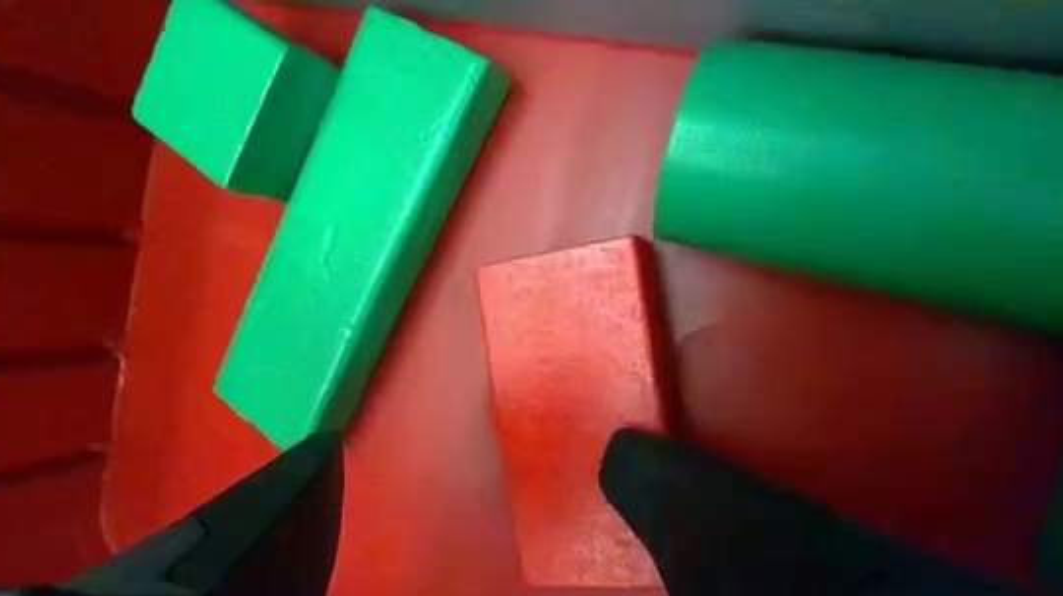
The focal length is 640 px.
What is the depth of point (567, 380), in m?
0.116
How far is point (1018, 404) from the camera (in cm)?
10.0
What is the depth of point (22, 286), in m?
0.162
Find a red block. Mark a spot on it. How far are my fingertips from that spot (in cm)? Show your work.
Where the fingertips would meet: pixel (507, 463), depth ≈ 10.9 cm
Red block: pixel (577, 402), depth ≈ 11.5 cm
Ahead = object depth - fingertip depth = 11.5 - 10.9 = 0.6 cm
Right of the fingertips ≈ 1.3 cm
Down from the fingertips ≈ -1.0 cm
Distance = sqrt(ahead^2 + right^2 + down^2) = sqrt(0.6^2 + 1.3^2 + (-1.0)^2) = 1.7 cm
